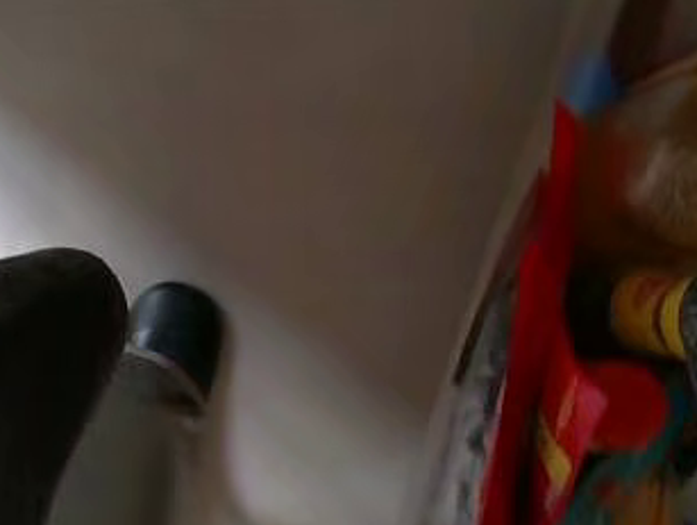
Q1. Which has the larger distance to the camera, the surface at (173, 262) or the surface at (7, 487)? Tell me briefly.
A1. The surface at (173, 262).

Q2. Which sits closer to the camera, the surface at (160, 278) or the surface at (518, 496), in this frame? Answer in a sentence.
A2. That would be the surface at (518, 496).

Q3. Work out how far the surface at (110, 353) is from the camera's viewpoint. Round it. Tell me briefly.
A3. 10 centimetres, roughly.

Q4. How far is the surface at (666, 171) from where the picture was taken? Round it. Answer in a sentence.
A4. That's 35 centimetres.

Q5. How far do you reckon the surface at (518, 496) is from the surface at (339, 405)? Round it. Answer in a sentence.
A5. They're about 29 centimetres apart.

